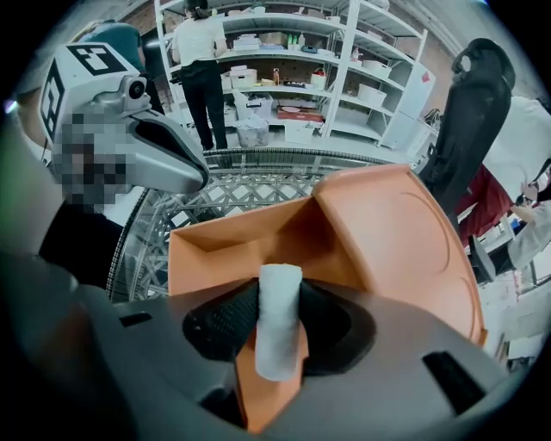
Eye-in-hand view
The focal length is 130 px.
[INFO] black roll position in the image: no black roll in view
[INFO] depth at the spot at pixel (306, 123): 1511 millimetres
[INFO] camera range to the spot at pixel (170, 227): 161 millimetres
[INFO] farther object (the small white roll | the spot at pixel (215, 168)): the spot at pixel (215, 168)
